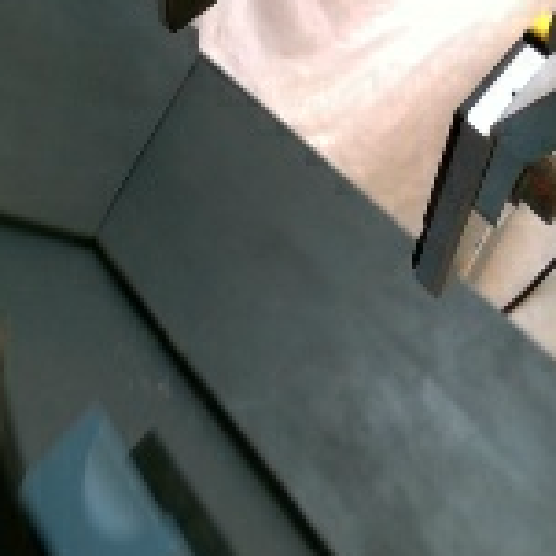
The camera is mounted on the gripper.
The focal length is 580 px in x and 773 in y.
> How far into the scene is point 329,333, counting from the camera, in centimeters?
42.7 centimeters
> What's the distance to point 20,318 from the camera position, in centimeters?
33.8 centimeters
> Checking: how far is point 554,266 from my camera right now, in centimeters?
51.4 centimeters
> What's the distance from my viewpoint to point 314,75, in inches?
25.6 inches
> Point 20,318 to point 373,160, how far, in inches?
15.2 inches
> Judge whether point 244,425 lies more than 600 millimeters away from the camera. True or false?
false
